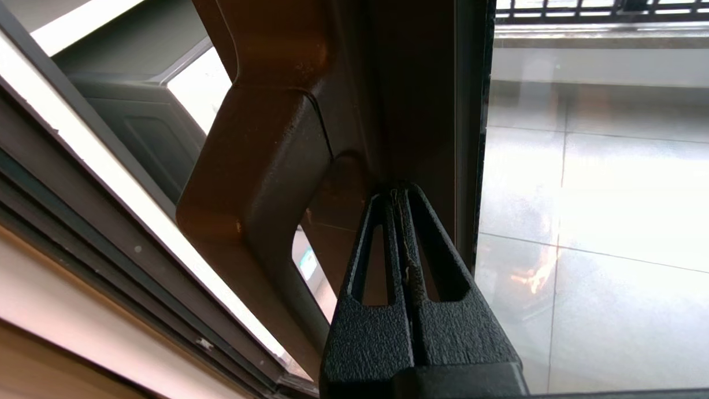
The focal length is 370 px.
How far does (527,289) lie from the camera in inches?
43.45

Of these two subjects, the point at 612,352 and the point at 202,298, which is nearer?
the point at 202,298

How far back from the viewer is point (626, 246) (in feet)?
3.686

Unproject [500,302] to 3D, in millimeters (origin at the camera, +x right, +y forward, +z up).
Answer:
(444, 1097, -312)

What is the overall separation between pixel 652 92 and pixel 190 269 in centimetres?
181.3

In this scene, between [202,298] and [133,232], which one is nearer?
[133,232]

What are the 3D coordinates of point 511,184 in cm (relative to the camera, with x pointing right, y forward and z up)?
(60.0, 138.4, 5.8)

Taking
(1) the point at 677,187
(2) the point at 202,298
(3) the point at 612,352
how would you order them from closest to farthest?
(2) the point at 202,298
(3) the point at 612,352
(1) the point at 677,187

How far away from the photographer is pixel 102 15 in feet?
2.382

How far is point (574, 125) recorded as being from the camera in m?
1.505

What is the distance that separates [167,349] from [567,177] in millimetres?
1377

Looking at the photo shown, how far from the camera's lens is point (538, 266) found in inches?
45.01

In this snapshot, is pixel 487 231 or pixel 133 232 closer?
pixel 133 232

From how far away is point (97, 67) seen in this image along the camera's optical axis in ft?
2.414

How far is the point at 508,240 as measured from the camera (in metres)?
1.229

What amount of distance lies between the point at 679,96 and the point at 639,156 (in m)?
0.369

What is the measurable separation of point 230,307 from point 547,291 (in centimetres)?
90.1

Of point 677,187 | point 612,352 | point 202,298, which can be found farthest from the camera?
point 677,187

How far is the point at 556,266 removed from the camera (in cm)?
113.1

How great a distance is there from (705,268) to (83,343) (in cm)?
151.3

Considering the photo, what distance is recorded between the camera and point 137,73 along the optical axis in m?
0.692

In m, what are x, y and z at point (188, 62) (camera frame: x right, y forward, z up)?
(-0.308, 0.688, 0.255)

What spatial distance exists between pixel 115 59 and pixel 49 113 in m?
0.331
